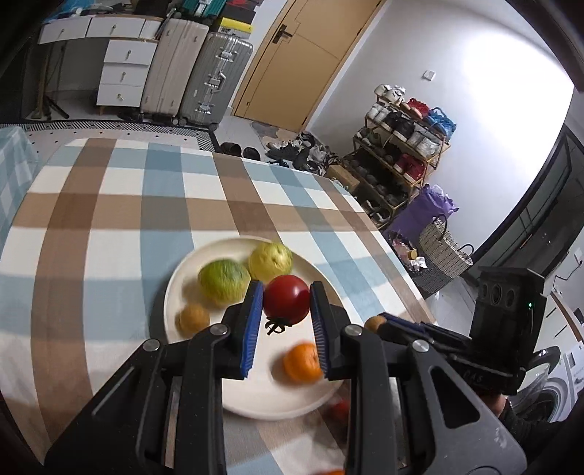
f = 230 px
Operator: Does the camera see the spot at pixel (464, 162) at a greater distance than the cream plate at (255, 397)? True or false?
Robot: True
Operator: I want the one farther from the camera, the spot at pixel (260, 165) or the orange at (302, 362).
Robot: That's the spot at pixel (260, 165).
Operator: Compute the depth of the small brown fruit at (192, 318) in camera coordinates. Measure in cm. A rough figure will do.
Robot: Somewhere near 16 centimetres.
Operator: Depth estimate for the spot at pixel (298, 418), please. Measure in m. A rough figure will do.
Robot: It's roughly 0.16 metres from the lens.
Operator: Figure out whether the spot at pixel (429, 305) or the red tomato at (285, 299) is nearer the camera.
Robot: It looks like the red tomato at (285, 299) is nearer.
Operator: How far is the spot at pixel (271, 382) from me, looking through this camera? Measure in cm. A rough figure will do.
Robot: Looks like 17 centimetres.
